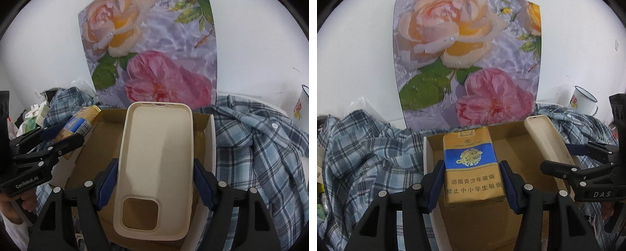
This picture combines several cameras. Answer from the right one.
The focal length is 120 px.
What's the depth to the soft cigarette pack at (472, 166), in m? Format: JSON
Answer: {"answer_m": 0.107}
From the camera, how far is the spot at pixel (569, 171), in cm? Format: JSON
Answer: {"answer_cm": 9.6}
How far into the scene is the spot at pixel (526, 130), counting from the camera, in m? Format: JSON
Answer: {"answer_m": 0.229}
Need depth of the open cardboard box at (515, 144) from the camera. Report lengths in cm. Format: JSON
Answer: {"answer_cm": 21.8}
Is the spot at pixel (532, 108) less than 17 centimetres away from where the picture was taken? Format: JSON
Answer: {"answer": false}
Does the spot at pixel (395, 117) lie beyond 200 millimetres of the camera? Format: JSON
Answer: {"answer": true}
